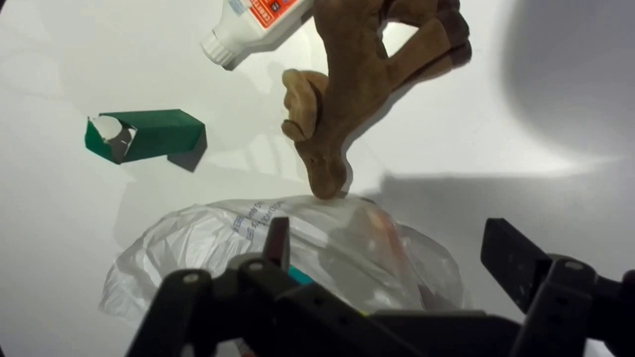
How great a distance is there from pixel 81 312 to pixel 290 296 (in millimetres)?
534

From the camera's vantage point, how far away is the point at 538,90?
32.5 cm

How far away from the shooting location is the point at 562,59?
0.32 meters

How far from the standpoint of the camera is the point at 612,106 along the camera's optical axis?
12.48 inches

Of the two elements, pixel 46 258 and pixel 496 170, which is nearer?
pixel 496 170

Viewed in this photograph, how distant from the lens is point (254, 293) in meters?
0.10

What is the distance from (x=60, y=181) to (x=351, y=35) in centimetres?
39.8

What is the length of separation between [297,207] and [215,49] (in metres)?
0.17

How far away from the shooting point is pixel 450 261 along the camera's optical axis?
1.217ft

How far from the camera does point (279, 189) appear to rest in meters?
0.40

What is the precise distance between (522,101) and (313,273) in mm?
242

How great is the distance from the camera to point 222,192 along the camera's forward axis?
1.342 feet

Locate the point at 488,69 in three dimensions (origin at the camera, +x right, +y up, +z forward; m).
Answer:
(0.153, 0.100, 0.329)

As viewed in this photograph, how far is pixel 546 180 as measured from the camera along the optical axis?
341 mm

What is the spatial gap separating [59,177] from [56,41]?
0.526 ft

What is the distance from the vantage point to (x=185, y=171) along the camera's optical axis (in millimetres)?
412

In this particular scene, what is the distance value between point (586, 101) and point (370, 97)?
19.2cm

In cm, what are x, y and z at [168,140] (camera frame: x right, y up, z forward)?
(-14.0, 3.8, 33.9)

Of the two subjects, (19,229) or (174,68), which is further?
(19,229)

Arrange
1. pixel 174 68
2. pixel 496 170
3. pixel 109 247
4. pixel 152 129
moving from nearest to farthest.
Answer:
pixel 152 129 → pixel 496 170 → pixel 174 68 → pixel 109 247

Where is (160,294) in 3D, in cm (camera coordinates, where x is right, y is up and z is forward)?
(-4.3, -3.1, 10.0)

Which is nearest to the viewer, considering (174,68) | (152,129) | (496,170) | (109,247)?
(152,129)

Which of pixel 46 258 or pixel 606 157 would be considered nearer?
pixel 606 157
